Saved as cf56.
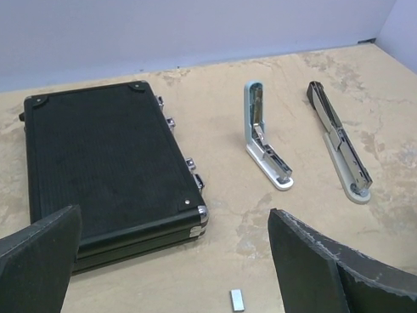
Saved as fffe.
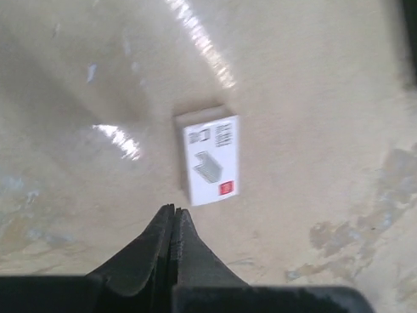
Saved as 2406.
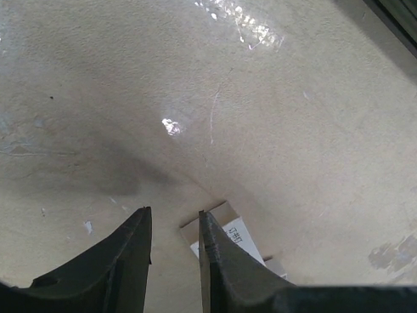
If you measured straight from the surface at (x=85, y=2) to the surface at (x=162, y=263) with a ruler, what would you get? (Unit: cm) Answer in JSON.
{"answer_cm": 14.0}
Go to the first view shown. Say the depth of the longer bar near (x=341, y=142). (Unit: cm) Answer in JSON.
{"answer_cm": 57.2}
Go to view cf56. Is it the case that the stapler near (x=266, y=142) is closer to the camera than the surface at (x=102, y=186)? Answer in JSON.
{"answer": false}
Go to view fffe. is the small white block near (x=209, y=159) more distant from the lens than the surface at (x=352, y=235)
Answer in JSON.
{"answer": false}
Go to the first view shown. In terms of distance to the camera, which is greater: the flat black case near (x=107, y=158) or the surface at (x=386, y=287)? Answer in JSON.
{"answer": "flat black case near (x=107, y=158)"}
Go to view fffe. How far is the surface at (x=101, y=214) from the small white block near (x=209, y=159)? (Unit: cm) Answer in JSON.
{"answer_cm": 7.3}
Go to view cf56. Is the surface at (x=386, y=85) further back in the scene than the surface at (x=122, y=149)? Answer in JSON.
{"answer": true}
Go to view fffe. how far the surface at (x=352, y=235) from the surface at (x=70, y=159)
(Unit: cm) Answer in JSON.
{"answer_cm": 25.9}
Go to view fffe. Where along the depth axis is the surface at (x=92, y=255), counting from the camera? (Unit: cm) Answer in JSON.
{"answer_cm": 20.8}
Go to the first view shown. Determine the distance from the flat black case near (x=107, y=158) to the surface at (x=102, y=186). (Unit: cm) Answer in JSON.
{"answer_cm": 4.8}
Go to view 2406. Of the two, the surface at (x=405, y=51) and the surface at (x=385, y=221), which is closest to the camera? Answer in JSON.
{"answer": "surface at (x=405, y=51)"}
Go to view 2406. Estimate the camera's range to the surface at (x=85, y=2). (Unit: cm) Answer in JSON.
{"answer_cm": 11.2}
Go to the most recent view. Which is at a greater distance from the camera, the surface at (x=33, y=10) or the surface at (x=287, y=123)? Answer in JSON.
{"answer": "surface at (x=287, y=123)"}
